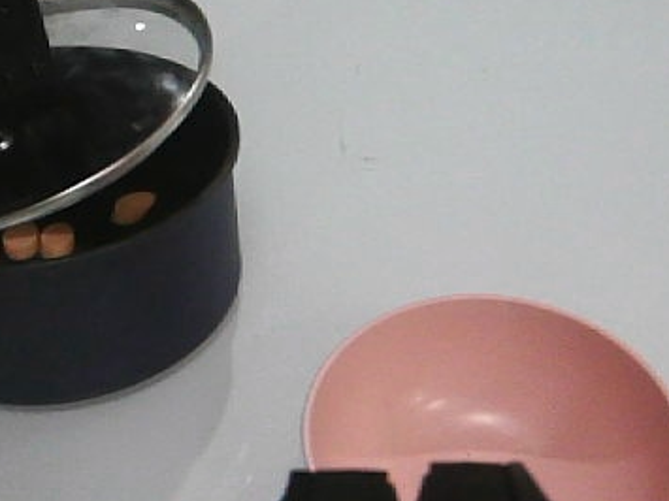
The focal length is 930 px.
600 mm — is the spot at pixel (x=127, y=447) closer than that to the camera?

yep

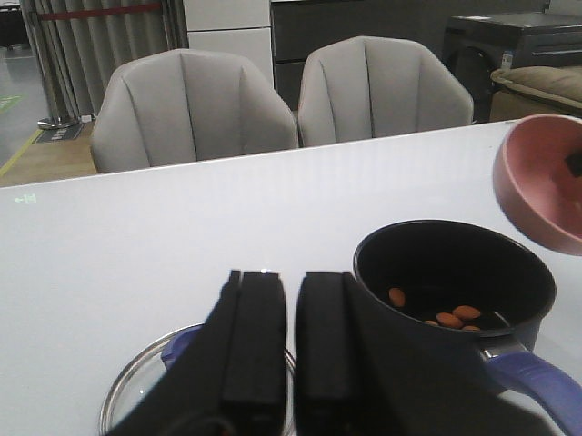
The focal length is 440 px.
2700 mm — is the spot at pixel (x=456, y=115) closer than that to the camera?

yep

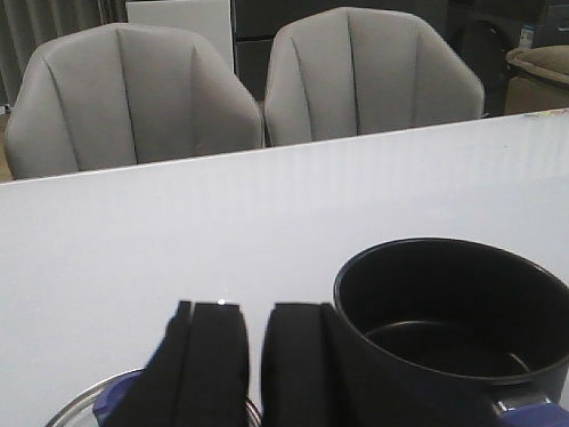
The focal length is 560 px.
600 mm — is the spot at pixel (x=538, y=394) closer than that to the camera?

yep

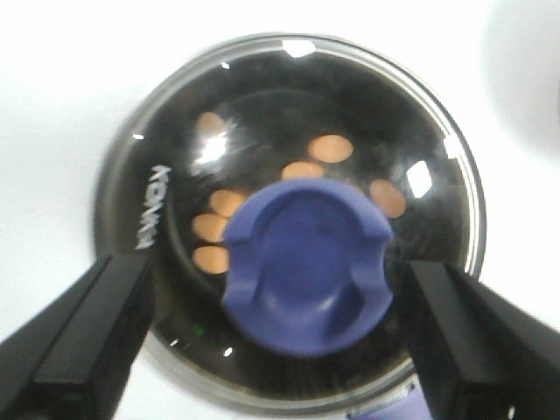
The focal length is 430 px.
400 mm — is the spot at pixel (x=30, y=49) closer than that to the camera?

yep

